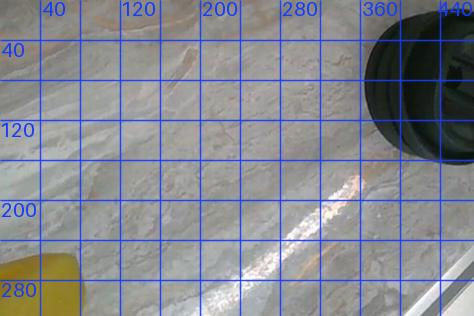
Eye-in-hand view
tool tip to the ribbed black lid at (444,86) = 18.9 centimeters
